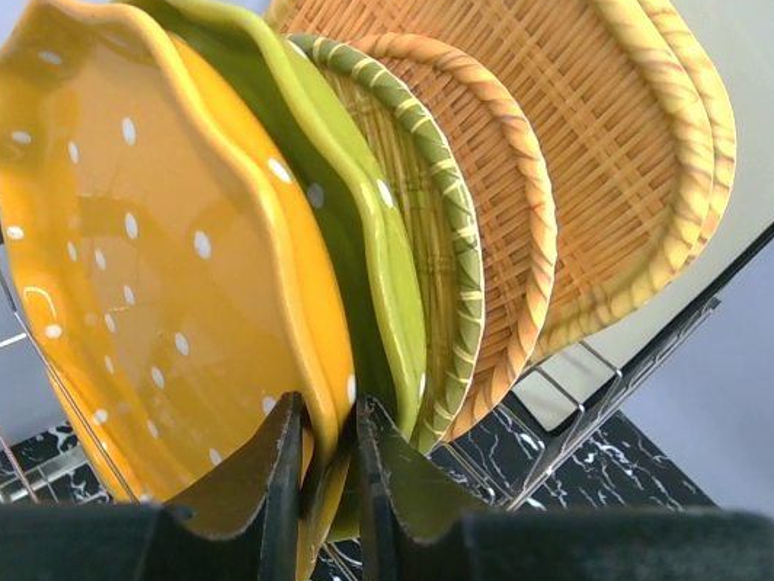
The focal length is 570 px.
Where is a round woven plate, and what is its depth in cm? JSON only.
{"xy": [399, 127], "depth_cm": 17.7}
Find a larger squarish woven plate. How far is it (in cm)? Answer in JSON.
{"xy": [611, 105], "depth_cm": 19.3}
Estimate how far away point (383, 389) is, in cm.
14.4
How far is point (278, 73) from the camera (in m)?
0.129
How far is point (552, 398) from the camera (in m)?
0.265
